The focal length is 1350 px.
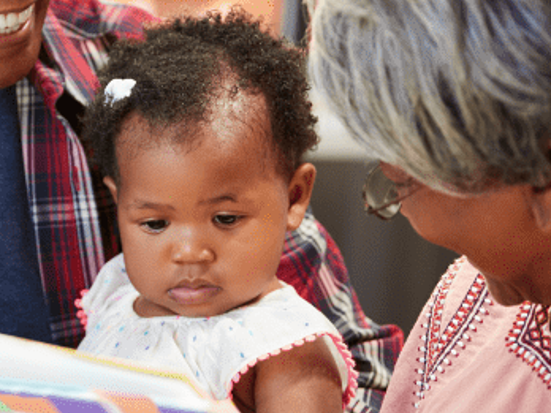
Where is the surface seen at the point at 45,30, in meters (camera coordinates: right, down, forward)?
(-0.31, -0.24, 1.80)

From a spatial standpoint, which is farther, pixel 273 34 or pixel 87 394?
pixel 273 34

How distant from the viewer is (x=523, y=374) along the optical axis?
3.60ft

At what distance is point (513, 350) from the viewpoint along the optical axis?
1.12 meters

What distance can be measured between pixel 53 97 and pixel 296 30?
5.36 ft

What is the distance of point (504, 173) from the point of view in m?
0.90

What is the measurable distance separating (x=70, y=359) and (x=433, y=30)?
31 cm

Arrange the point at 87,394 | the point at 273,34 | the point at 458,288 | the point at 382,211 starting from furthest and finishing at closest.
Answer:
1. the point at 273,34
2. the point at 458,288
3. the point at 382,211
4. the point at 87,394

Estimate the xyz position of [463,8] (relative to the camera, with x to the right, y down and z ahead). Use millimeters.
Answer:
(116, -124, 861)

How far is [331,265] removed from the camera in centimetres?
178

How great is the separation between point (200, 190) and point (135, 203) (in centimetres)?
8

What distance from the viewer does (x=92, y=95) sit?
1.73 metres

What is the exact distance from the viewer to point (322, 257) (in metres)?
1.74

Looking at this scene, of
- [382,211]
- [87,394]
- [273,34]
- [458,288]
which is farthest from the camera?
[273,34]

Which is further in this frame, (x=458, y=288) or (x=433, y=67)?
(x=458, y=288)

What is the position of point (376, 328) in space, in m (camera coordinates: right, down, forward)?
(0.12, 0.15, 1.74)

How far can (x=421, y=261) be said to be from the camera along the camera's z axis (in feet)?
11.8

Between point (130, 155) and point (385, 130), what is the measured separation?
56cm

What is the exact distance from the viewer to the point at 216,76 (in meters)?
1.43

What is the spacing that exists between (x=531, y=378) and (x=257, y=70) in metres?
0.51

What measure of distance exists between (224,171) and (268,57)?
16 cm

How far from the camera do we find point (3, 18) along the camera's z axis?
5.25 ft
